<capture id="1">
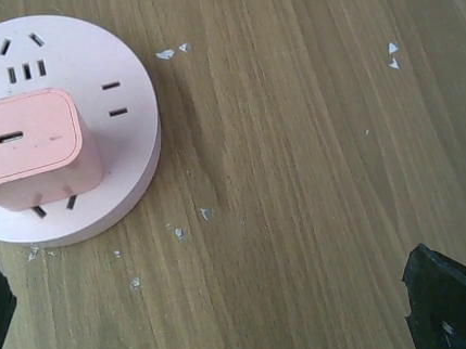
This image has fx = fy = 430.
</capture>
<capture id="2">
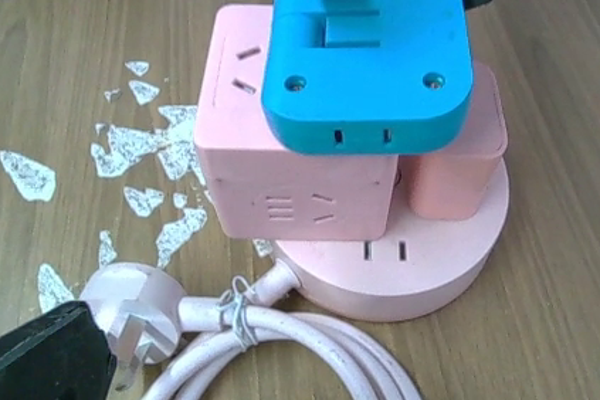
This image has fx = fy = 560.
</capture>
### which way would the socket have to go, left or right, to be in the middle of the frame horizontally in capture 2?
left

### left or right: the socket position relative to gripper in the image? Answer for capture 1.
left

